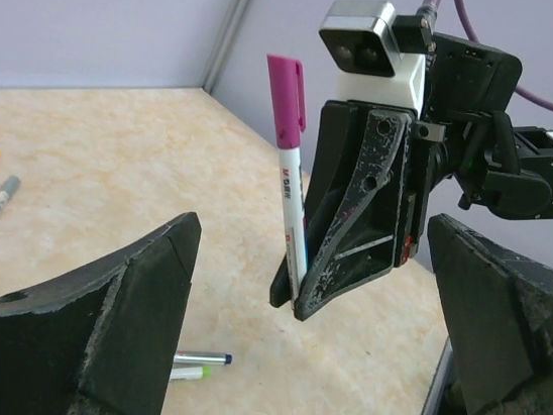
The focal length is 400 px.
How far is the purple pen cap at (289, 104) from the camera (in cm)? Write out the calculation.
Real span ≈ 3.8 cm
Edge pixels: (284, 57), (294, 147)
Apparent span = sqrt((294 - 284)^2 + (147 - 57)^2) = 91 px
Distance = focal length * real span / apparent span = 400 * 3.8 / 91 = 16.7 cm
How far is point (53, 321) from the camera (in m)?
0.066
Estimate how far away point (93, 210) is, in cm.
46.6
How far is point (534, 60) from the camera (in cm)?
63.7
